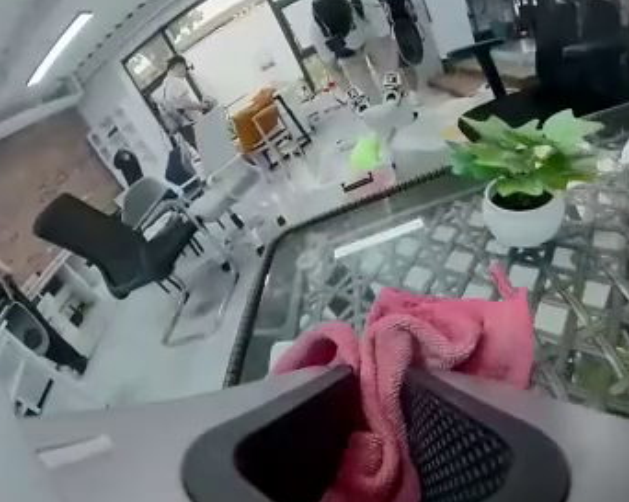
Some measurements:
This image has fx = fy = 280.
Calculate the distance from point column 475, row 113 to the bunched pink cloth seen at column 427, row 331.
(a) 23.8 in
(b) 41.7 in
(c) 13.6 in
b
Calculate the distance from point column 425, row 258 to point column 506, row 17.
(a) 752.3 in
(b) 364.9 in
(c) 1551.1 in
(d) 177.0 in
d
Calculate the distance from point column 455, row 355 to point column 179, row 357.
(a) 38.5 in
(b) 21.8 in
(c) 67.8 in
c
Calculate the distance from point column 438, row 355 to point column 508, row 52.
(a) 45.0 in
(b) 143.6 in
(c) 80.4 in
b
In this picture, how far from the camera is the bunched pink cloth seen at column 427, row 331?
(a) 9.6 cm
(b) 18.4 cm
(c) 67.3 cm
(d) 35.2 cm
a
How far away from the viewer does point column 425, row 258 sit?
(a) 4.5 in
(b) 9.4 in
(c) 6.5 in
b
